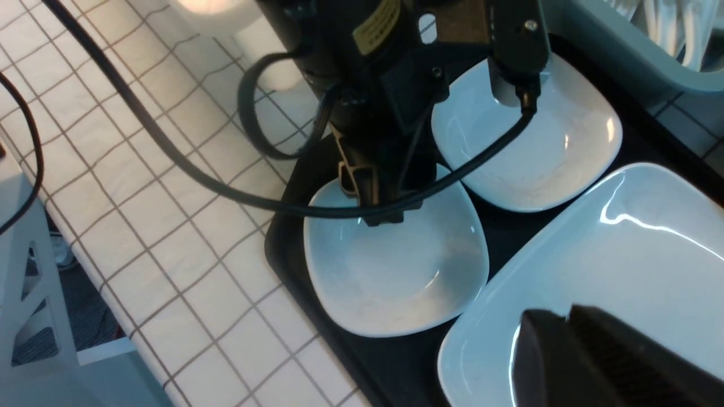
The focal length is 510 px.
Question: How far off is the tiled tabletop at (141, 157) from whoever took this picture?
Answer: 44.0 cm, roughly.

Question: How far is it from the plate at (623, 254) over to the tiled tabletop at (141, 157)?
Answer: They're about 39.1 cm apart.

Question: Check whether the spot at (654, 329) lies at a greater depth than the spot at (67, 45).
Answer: no

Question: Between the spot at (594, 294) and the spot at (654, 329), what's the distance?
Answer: 4.4 cm or so.

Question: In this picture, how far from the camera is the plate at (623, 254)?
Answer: Approximately 37.1 cm.

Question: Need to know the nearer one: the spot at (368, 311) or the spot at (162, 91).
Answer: The spot at (368, 311).

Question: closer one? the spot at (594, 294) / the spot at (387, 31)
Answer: Closer: the spot at (387, 31)

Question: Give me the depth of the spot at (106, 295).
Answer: 40.2 cm, roughly.

